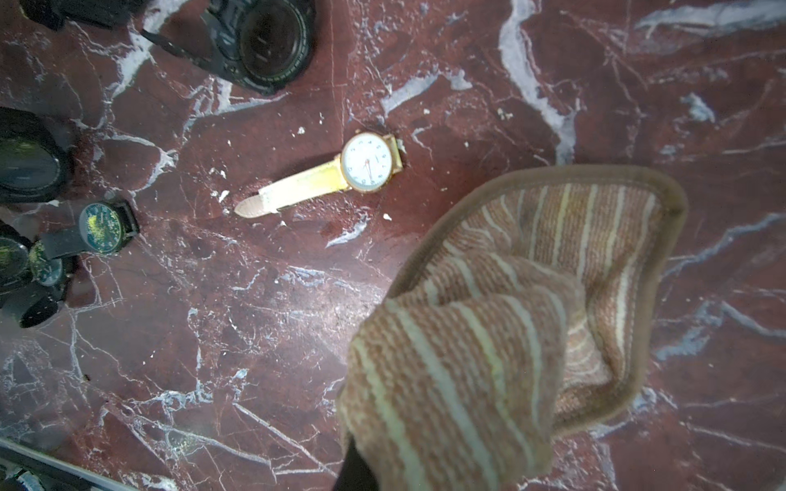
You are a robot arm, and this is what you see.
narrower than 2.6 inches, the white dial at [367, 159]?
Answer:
Yes.
